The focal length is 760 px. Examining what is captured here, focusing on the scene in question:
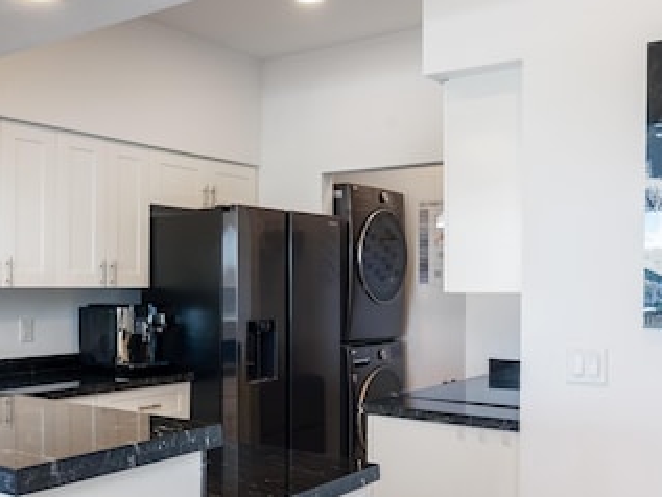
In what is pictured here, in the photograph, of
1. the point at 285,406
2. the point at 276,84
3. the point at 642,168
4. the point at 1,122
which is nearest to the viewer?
the point at 642,168

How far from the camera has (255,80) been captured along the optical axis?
15.4 feet

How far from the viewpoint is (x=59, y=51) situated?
3.43 meters

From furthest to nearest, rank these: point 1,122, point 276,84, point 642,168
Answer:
point 276,84
point 1,122
point 642,168

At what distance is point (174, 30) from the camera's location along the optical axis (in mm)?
4105

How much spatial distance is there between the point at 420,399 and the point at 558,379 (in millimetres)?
655

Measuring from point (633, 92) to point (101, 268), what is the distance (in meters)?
2.48

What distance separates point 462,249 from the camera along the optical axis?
2714 millimetres

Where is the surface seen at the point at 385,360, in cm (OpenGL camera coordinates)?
(31, -66, -451)

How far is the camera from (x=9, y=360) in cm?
352

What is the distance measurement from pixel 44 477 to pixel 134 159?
9.89 feet

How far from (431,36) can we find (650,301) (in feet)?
3.67

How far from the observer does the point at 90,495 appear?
1143mm

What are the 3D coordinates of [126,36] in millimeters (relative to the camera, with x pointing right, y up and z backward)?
(-1035, 1066, -3808)

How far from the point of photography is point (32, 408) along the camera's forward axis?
1.47 m

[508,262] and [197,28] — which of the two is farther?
[197,28]

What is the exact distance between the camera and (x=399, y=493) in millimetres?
2762

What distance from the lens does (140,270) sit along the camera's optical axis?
3.89 metres

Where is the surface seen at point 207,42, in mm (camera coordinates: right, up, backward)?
(-703, 1161, -4314)

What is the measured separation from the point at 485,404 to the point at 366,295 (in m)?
1.68

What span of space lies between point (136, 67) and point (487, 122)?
1986 millimetres

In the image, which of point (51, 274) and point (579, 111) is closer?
point (579, 111)

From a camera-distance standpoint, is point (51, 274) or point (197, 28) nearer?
point (51, 274)
